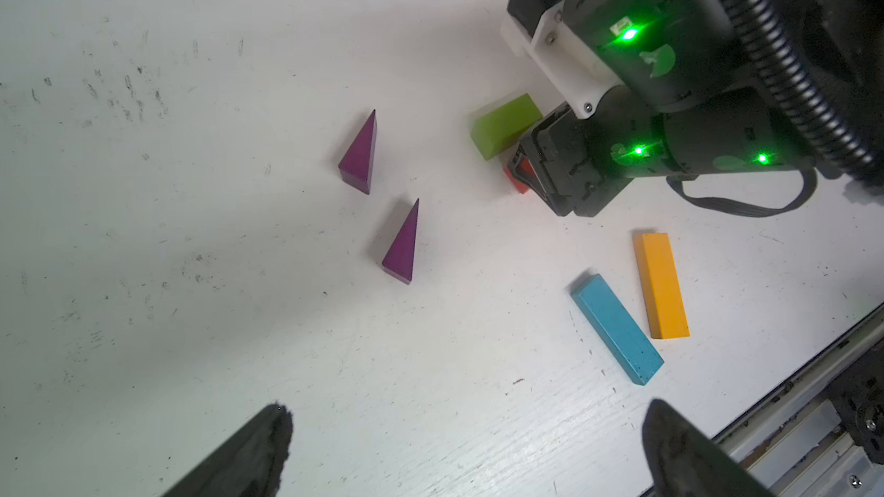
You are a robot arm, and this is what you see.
- Compute the distance from the fingertips to the green block. (Unit: centimeters) No need to be exact.
- 26 centimetres
- Relative to my fingertips, how far to the side is the orange bar at column 660, row 281, in centimeters? No need to be exact.
- right 18 centimetres
- How far ahead of your fingertips is the orange bar at column 660, row 281, counting only the way the gripper faces, in centimeters? No need to be exact.
- 21 centimetres
- Distance, please: fingertips to the blue bar at column 606, row 314. (Unit: centimeters) No need to be exact.
- 25 centimetres
